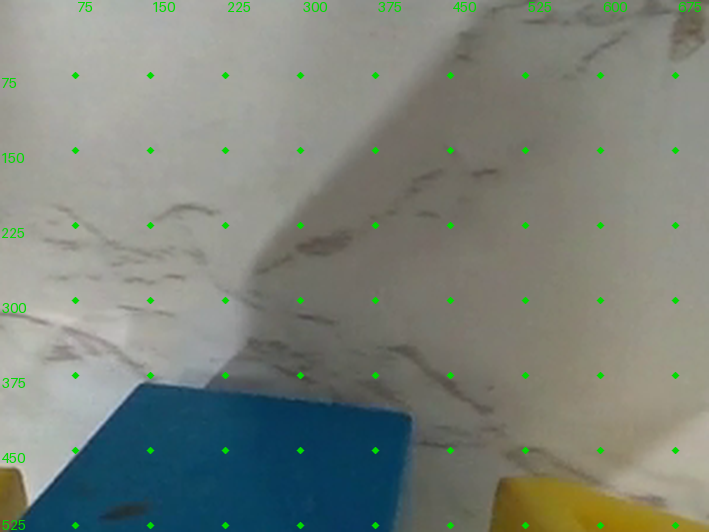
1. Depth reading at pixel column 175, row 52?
10.1 cm.
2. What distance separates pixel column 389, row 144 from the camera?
10.0 cm.
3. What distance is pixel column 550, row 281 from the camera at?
10.2 cm.
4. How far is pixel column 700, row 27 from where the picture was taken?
9.3 cm.
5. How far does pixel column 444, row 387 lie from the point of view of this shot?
10.7 cm.
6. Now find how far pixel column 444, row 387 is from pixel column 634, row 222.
2.7 cm.
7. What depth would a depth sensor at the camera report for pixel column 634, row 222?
9.9 cm.
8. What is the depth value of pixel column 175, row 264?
10.8 cm.
